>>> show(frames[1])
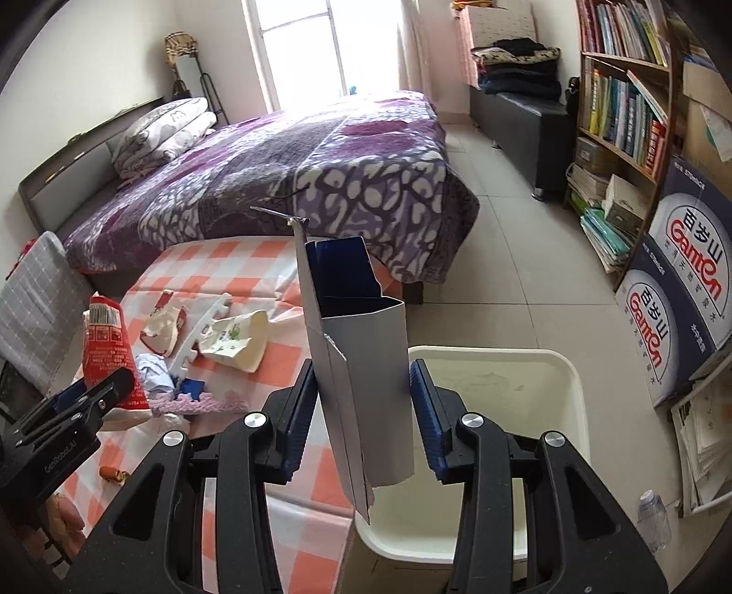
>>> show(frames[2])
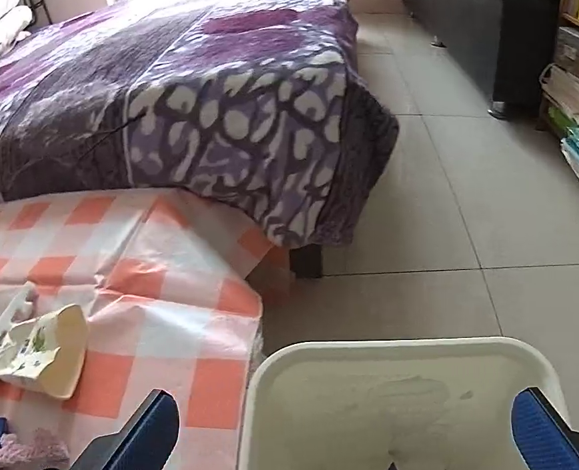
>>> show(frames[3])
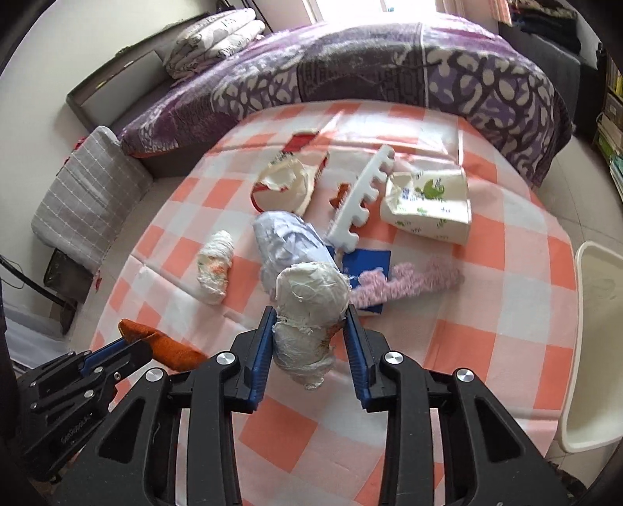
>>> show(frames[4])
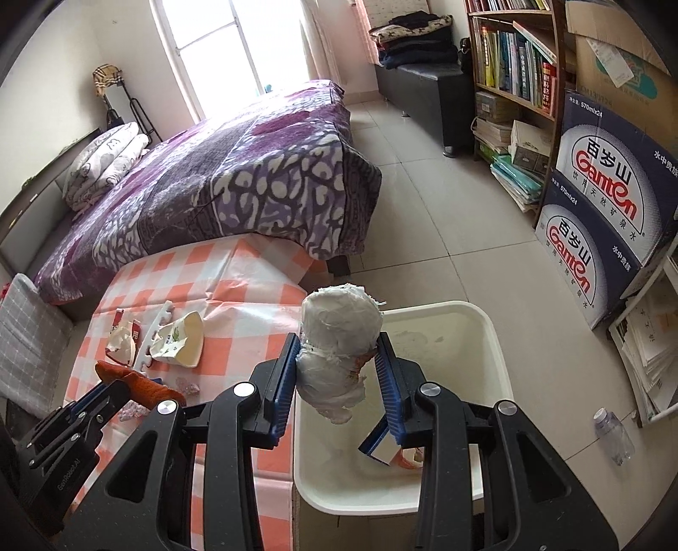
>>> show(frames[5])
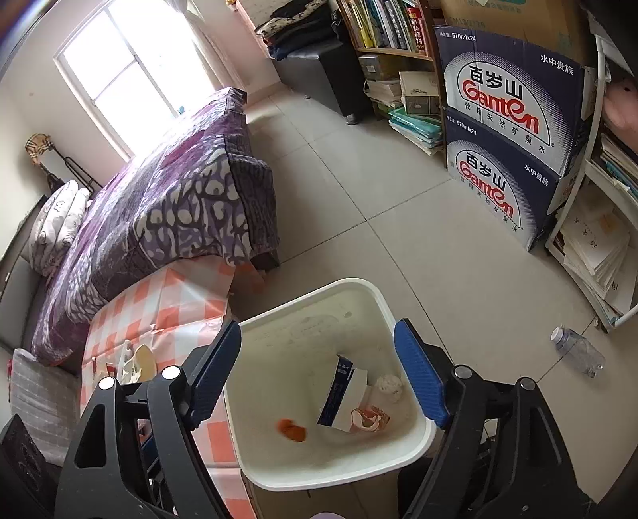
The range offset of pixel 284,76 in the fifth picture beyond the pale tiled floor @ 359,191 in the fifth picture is 78.9 centimeters.
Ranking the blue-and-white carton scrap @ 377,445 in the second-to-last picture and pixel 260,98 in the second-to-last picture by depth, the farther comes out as pixel 260,98 in the second-to-last picture.
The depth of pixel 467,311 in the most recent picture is 45.4 centimeters.
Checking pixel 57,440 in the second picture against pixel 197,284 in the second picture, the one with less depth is pixel 57,440 in the second picture.
